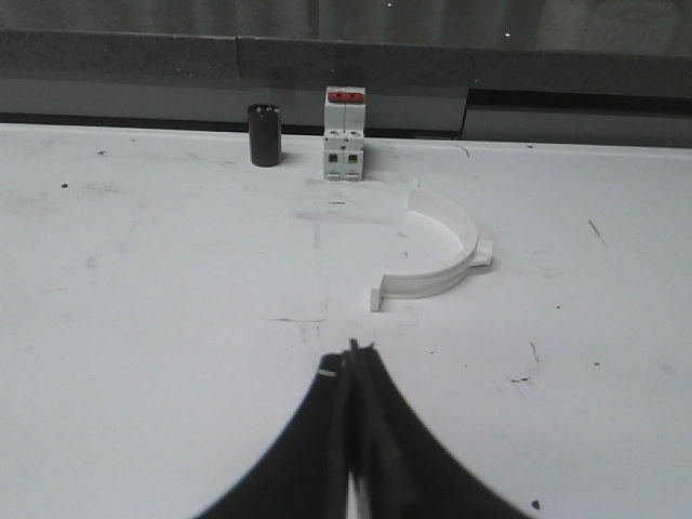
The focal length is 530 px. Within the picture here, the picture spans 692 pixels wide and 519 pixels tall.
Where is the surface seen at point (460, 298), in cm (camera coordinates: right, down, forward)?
(8.0, 3.5, 36.1)

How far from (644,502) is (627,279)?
6.94 inches

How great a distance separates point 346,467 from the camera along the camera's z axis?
7.8 cm

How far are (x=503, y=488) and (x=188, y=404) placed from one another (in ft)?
0.533

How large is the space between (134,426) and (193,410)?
2.9 cm

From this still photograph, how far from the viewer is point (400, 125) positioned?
0.564 m

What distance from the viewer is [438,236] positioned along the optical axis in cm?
42.1

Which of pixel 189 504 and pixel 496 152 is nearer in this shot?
pixel 189 504

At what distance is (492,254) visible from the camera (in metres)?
0.403

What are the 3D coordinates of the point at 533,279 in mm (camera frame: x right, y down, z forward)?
(136, 23, 380)

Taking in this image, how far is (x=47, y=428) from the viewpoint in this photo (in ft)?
0.882

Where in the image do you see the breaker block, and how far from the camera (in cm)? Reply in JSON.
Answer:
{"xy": [344, 134], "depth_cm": 46.5}

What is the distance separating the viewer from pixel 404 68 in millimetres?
512

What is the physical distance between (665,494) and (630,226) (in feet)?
0.806

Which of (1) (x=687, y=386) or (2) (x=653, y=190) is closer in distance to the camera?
(1) (x=687, y=386)

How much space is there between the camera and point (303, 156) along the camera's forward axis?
1.714 feet

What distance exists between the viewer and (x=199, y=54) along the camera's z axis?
508mm
